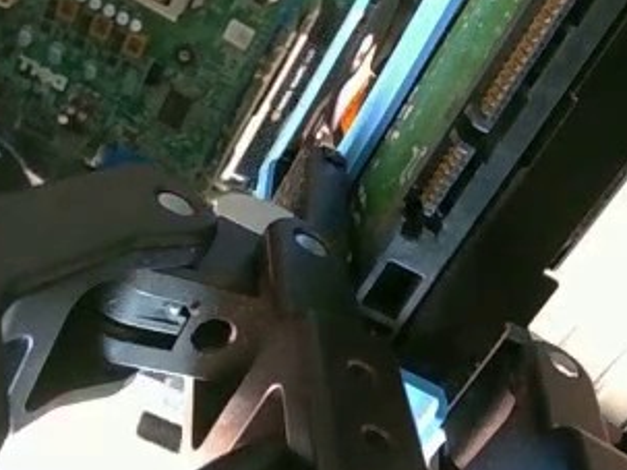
Q: between the spot at pixel (x=1, y=75) and the spot at pixel (x=193, y=348) which is further from camera
A: the spot at pixel (x=1, y=75)
Q: For the log: distance between the spot at pixel (x=518, y=342) and the spot at pixel (x=1, y=75)?
A: 37.9 cm
Q: The spot at pixel (x=431, y=150) from the spot at pixel (x=193, y=348), distance?
A: 4.6 cm
Q: Which one is farther, camera-wise: the spot at pixel (x=334, y=346) or the spot at pixel (x=431, y=150)?
A: the spot at pixel (x=431, y=150)
Q: Estimate how far from the lens the spot at pixel (x=518, y=342) is.
A: 12.6 cm
